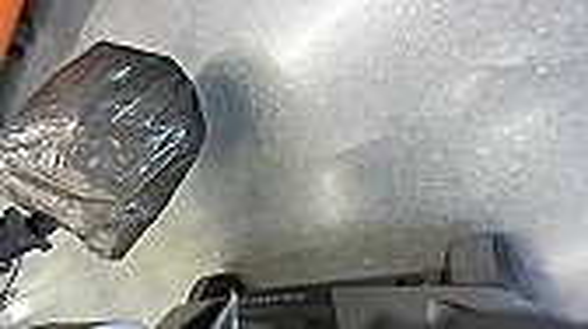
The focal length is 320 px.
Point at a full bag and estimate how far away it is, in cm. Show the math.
Pixel: (113, 141)
Edge pixels: (50, 218), (156, 57)
Apparent size = √((156 − 50)² + (218 − 57)²) = 193 px
Physical size ≈ 30.7 cm
Depth = focal length × physical size ÷ apparent size = 320 × 30.7 ÷ 193 = 50.9 cm
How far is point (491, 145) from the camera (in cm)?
44.6
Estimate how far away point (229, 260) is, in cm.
80.1
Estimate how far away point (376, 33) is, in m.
0.492
